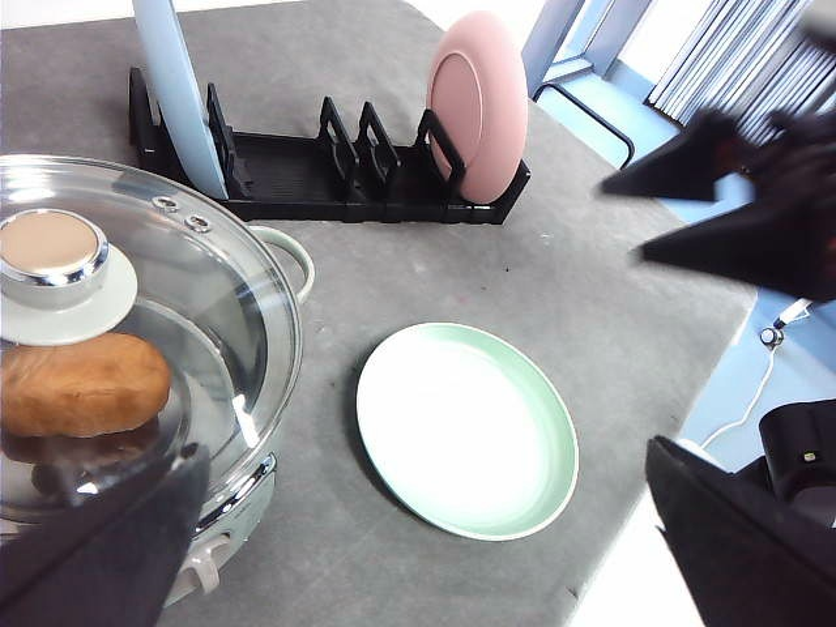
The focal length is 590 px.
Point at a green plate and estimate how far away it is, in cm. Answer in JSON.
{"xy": [468, 431], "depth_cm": 52.5}
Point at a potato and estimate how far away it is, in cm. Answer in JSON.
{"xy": [97, 385], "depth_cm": 32.8}
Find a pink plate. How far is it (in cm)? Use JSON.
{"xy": [477, 94], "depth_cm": 60.5}
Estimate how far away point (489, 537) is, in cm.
44.6
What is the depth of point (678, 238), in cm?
27.4
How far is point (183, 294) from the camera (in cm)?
41.1
